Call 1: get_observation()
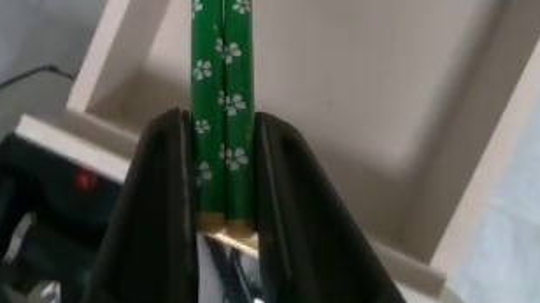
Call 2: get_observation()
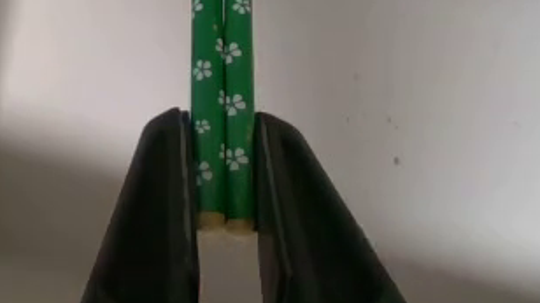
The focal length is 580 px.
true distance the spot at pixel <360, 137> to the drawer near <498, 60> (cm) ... 7.4
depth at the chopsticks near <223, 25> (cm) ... 14.9
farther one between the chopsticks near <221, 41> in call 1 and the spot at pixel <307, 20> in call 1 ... spot at pixel <307, 20> in call 1
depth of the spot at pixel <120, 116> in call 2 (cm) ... 28.8
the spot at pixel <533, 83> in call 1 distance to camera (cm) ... 48.4
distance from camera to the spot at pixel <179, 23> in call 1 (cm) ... 62.4
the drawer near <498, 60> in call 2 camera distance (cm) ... 29.3
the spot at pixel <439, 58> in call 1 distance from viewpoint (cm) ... 63.8
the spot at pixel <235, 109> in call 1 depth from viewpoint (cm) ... 13.4
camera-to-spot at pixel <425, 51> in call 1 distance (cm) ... 63.8
